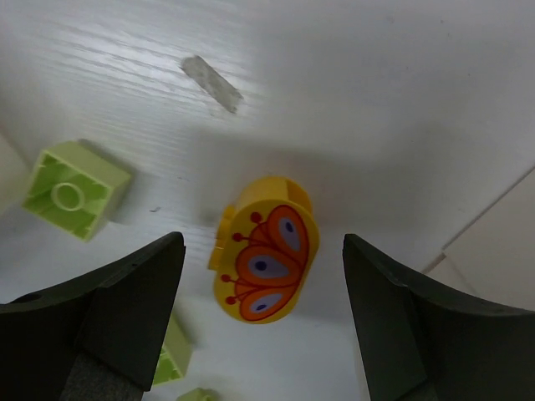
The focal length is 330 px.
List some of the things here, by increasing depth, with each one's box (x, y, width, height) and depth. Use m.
yellow butterfly toy block: [209, 177, 110, 146]; 0.137 m
green toy block: [23, 141, 108, 100]; 0.140 m

